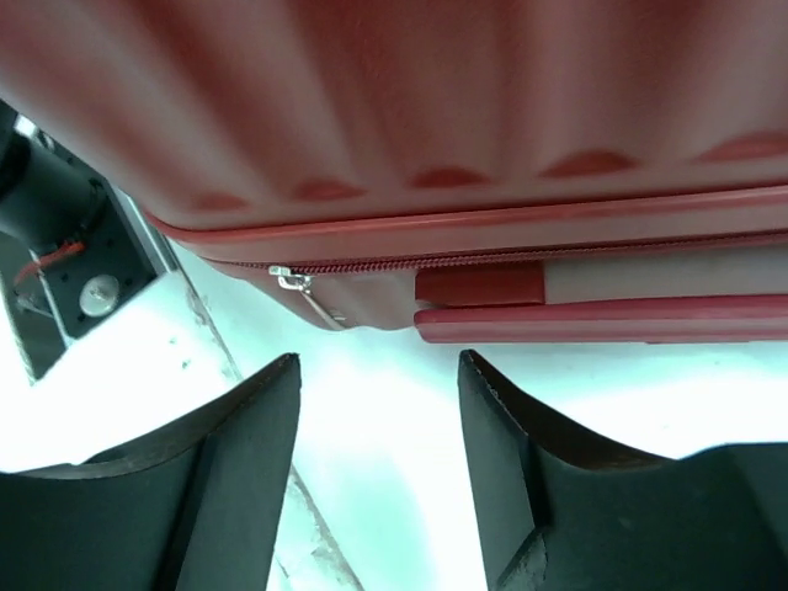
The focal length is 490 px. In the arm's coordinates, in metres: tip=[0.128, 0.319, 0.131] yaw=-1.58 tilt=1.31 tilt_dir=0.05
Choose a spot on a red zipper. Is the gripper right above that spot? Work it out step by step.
Red zipper: pixel (398, 264)
Where the gripper would land: (440, 422)
Error right in the picture ≈ 0.010 m (measured parallel to the ground, though from here the point appears left of the landing spot)
Error up in the picture ≈ 0.026 m
Picture right, in the arm's axes = (cos(yaw), sin(yaw)) = (cos(-1.58), sin(-1.58)) = (-0.009, -1.000)
Picture up, in the arm's axes = (-sin(yaw), cos(yaw)) = (1.000, -0.009)
Move = error right × picture right + error up × picture up = 0.010 × (-0.009, -1.000) + 0.026 × (1.000, -0.009) = (0.026, -0.010) m
Goal = tip + move = (0.128, 0.319) + (0.026, -0.010) = (0.154, 0.309) m
Distance to move = √(0.026² + (-0.010)²) = 0.028 m
Lined up (within 0.02 m)? 0.028 ≥ 0.02, so no
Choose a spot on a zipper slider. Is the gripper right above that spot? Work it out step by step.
Zipper slider: pixel (291, 282)
Where the gripper would land: (440, 422)
Error right in the picture ≈ -0.026 m
Error up in the picture ≈ 0.026 m
Picture right, in the arm's axes = (cos(yaw), sin(yaw)) = (cos(-1.58), sin(-1.58)) = (-0.009, -1.000)
Picture up, in the arm's axes = (-sin(yaw), cos(yaw)) = (1.000, -0.009)
Move = error right × picture right + error up × picture up = -0.026 × (-0.009, -1.000) + 0.026 × (1.000, -0.009) = (0.026, 0.026) m
Goal = tip + move = (0.128, 0.319) + (0.026, 0.026) = (0.154, 0.345) m
Distance to move = √(0.026² + 0.026²) = 0.037 m
Lined up (within 0.02 m)? 0.037 ≥ 0.02, so no
